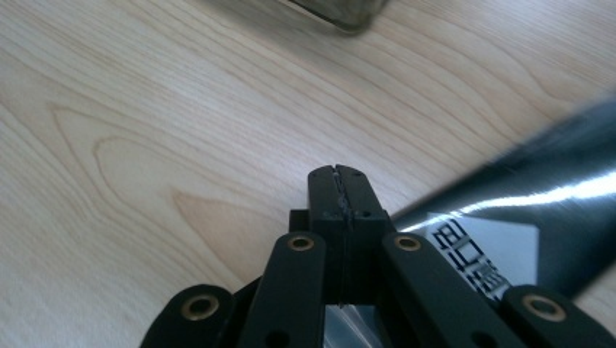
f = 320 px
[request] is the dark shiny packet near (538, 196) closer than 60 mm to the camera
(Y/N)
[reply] N
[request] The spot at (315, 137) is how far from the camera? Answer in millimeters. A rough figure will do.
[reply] Estimated at 128 mm.
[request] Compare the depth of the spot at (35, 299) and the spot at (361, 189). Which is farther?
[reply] Looks like the spot at (35, 299).
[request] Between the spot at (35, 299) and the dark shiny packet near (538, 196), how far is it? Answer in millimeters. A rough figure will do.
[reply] Around 170 mm, point to point.
